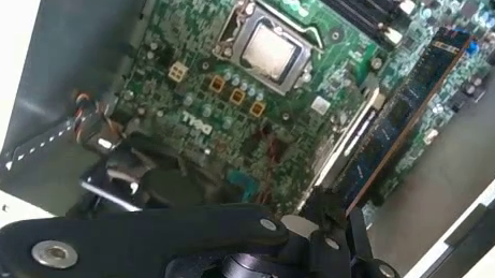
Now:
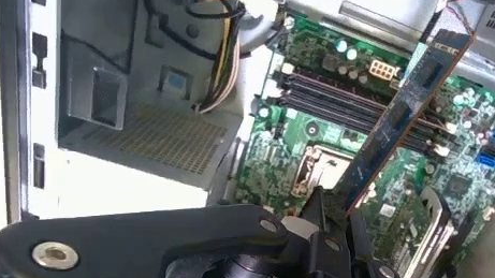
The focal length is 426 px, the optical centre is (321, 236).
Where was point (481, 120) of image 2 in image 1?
[443, 16]
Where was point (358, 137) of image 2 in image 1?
[303, 0]
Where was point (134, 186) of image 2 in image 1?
out of view
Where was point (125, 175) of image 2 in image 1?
out of view
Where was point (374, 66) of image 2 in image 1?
out of view
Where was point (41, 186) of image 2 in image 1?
out of view
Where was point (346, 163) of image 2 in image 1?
[282, 28]
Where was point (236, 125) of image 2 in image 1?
out of view
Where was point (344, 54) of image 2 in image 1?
out of view
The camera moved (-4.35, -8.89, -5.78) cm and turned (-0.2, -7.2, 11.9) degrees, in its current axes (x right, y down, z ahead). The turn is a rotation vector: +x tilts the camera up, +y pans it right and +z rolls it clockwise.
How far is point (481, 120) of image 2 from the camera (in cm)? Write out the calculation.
Same point in image 1: (443, 16)
Lens distortion: small
Without the rotation = (443, 16) rotated by (0.2, 7.2, -11.9) degrees = (452, -21)
Disparity in y = -21 - 120 = -141 px
Pixels from centre = -21 - 236 = -257 px
Depth = (focal length · move down - pixels from centre · move ahead) / disparity = (426 · (-8.89) - (-257) · (-5.78)) / (-141) = (-3787.14 - 1485.46) / (-141) = -5272.6 / (-141) = 37.4 cm
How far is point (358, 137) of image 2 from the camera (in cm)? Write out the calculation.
Same point in image 1: (303, 0)
Lens distortion: small
Without the rotation = (303, 0) rotated by (0.2, 7.2, -11.9) degrees = (308, 2)
Disparity in y = 2 - 137 = -135 px
Pixels from centre = 2 - 236 = -234 px
Depth = (focal length · move down - pixels from centre · move ahead) / disparity = (426 · (-8.89) - (-234) · (-5.78)) / (-135) = (-3787.14 - 1352.52) / (-135) = -5139.66 / (-135) = 38.1 cm
